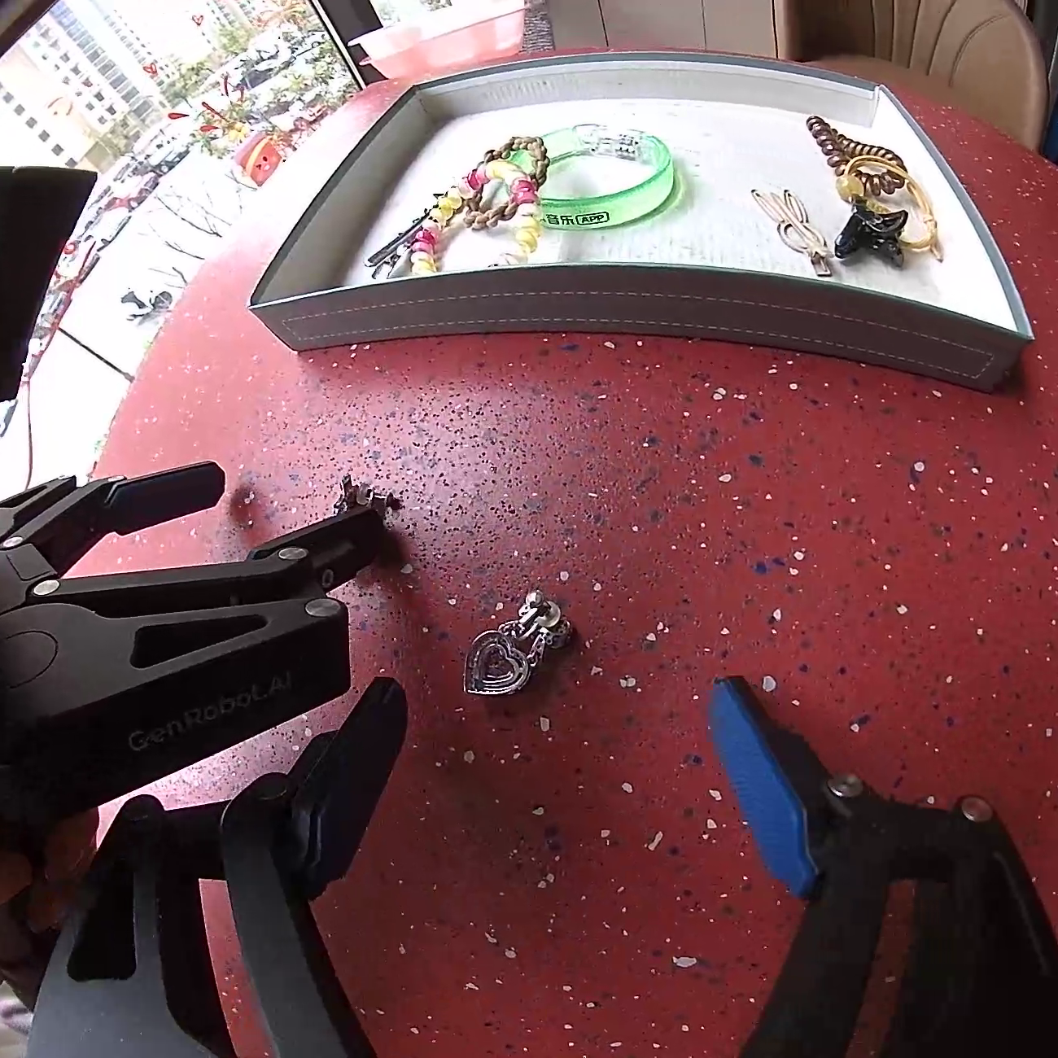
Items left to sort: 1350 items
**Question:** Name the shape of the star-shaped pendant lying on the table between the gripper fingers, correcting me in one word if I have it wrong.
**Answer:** Heart

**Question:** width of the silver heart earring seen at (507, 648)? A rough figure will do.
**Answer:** Around 16 mm, I'd say.

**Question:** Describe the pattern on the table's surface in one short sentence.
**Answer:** The red surface is speckled with small white and dark blue flecks.

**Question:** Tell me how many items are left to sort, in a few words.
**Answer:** 1350 items

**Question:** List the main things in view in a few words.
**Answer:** Grippers, red table, shallow box, bracelets, hair accessories, heart jewelry

